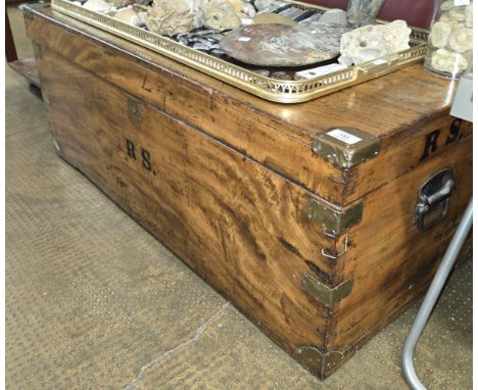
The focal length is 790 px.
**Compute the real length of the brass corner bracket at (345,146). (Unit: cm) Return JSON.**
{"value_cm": 11.0}

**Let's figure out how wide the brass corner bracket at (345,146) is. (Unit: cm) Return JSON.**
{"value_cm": 6.5}

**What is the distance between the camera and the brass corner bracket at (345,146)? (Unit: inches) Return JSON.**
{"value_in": 50.0}

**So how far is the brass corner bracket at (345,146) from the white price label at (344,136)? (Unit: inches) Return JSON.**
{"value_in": 1.4}

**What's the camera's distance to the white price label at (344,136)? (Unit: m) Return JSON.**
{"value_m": 1.302}

